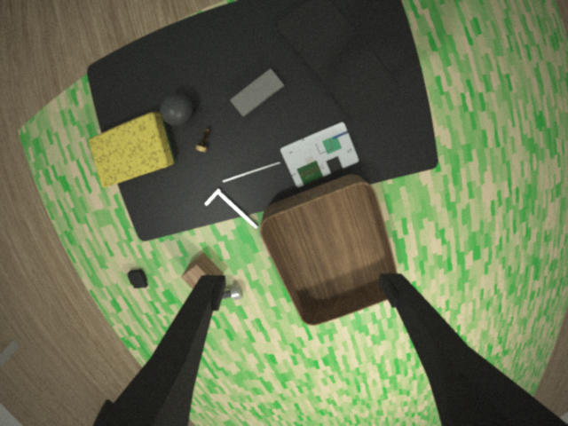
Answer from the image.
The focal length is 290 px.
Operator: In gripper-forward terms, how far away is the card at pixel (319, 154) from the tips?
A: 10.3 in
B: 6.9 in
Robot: A
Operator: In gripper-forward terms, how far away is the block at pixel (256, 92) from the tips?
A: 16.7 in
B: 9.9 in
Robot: B
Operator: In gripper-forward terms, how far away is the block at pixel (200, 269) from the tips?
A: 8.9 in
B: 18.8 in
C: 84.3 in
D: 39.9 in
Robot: A
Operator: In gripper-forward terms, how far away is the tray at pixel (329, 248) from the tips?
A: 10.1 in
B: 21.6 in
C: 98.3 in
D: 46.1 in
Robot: A
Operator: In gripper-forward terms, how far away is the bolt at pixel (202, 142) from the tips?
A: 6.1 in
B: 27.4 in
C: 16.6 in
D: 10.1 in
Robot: D
